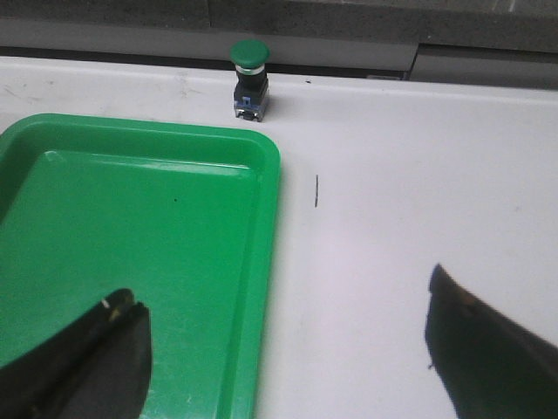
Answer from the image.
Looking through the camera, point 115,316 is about ten centimetres away.
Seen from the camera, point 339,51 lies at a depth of forty-eight centimetres.
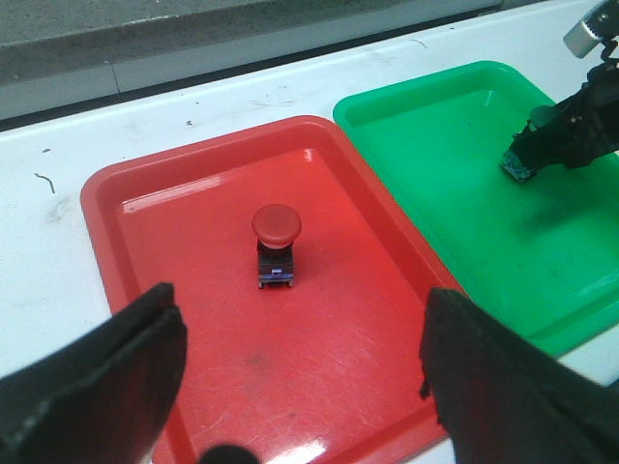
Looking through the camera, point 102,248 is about thirty-nine centimetres away.
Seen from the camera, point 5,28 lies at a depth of forty-five centimetres.
